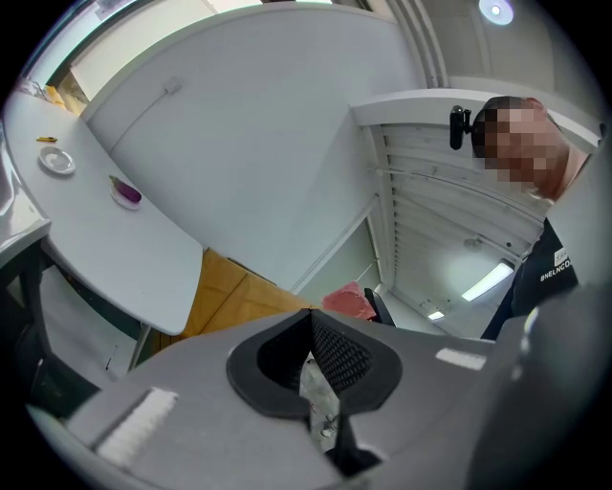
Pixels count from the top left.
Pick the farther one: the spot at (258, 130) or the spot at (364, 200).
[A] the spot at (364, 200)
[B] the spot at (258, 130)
A
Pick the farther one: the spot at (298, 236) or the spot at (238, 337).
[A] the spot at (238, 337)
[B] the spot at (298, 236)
B
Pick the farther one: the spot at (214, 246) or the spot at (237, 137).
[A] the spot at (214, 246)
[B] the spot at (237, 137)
A
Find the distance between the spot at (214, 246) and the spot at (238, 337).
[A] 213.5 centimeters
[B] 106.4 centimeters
B
